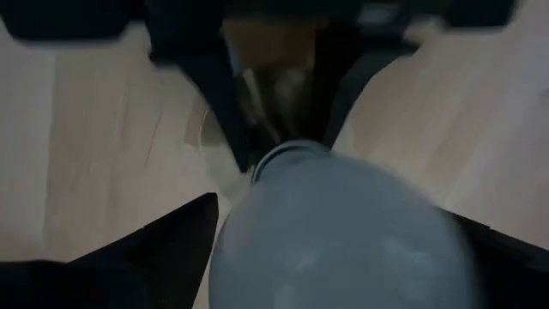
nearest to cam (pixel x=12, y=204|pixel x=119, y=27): pixel x=119, y=27
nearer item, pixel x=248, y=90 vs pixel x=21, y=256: pixel x=248, y=90
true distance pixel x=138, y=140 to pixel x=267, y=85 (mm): 99
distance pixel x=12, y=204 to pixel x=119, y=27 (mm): 198
